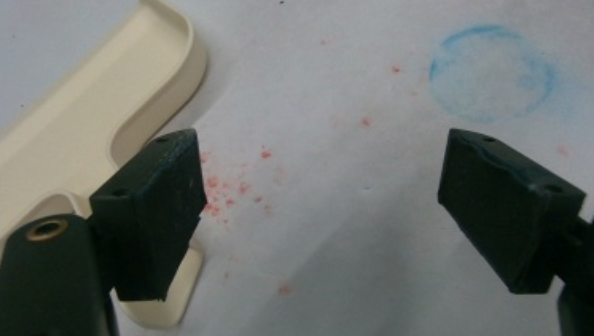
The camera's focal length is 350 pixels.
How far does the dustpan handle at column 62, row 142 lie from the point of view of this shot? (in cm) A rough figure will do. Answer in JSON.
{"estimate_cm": 20}
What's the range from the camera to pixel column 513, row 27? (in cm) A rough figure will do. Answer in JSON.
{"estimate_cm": 14}
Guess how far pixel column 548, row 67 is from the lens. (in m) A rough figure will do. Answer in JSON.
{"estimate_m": 0.13}
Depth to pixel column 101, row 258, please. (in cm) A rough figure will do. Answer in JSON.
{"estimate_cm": 7}
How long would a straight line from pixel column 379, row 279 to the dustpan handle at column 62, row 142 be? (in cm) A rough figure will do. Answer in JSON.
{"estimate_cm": 19}
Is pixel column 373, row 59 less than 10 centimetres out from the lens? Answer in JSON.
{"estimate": false}
